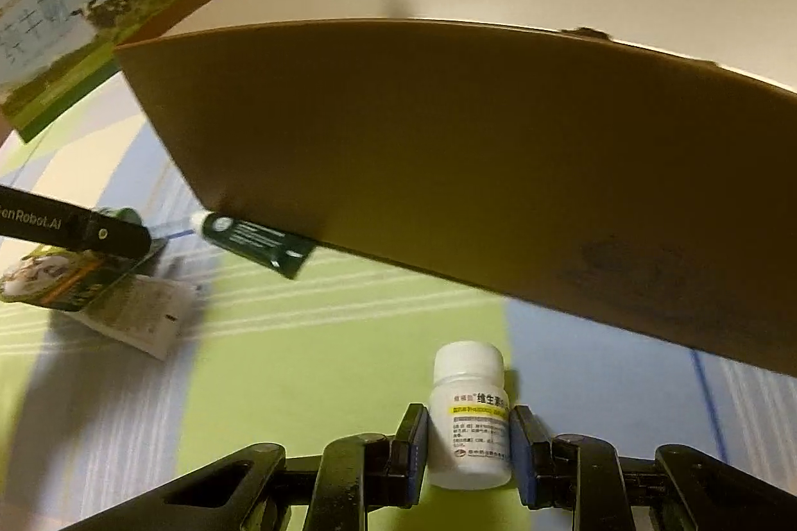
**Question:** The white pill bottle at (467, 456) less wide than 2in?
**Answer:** Yes.

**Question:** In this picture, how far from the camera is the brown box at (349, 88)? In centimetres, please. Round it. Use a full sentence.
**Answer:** From where the picture was taken, the brown box at (349, 88) is about 13cm away.

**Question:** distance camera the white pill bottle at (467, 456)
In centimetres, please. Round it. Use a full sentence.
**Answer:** Measured from the camera, the white pill bottle at (467, 456) is 12cm away.

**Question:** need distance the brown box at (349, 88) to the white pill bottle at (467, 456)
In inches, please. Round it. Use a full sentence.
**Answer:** Taking depth into account, the brown box at (349, 88) and the white pill bottle at (467, 456) are 4in apart.

